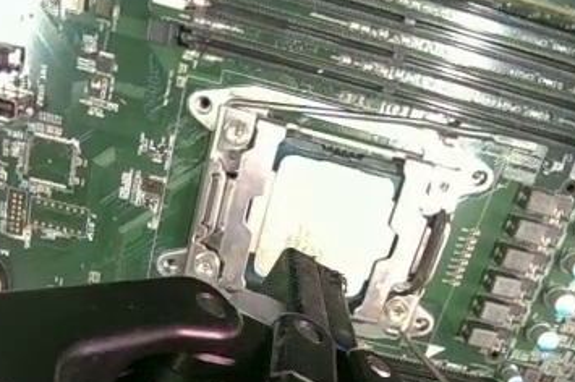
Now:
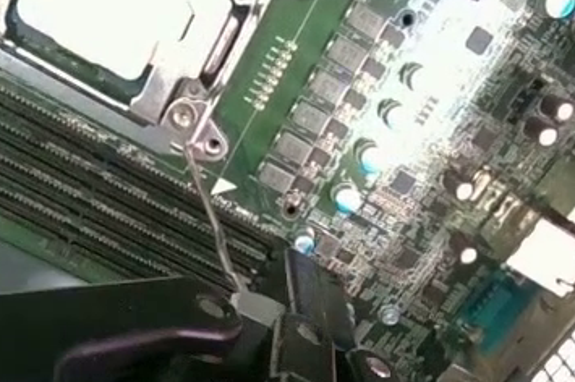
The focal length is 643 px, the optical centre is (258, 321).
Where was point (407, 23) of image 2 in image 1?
[571, 190]
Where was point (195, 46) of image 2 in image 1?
[401, 257]
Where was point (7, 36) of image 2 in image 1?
[246, 287]
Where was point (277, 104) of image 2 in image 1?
[471, 279]
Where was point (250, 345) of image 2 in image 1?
on the gripper
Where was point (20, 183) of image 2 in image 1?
out of view
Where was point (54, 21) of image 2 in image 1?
hidden
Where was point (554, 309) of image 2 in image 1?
out of view
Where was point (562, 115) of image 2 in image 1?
out of view
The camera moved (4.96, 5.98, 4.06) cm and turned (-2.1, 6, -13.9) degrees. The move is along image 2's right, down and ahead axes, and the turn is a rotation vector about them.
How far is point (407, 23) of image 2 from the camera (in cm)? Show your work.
Same point in image 1: (571, 190)
Lens distortion: small
Without the rotation = (571, 190) rotated by (2.1, -6, 13.9) degrees = (517, 240)
Parallax in y = 240 − 23 = 217 px
Pixels from centre = 240 − 321 = -81 px
Depth = (focal length × move down − pixels from centre × move ahead) / parallax = (643 × 5.98 − (-81) × 4.06) / 217 = (3845.14 − (-328.86)) / 217 = 4174 / 217 = 19.2 cm
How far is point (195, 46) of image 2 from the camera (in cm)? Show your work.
Same point in image 1: (401, 257)
Lens distortion: small
Without the rotation = (401, 257) rotated by (2.1, -6, 13.9) degrees = (346, 262)
Parallax in y = 262 − 46 = 216 px
Pixels from centre = 262 − 321 = -59 px
Depth = (focal length × move down − pixels from centre × move ahead) / parallax = (643 × 5.98 − (-59) × 4.06) / 216 = (3845.14 − (-239.54)) / 216 = 4084.68 / 216 = 18.9 cm
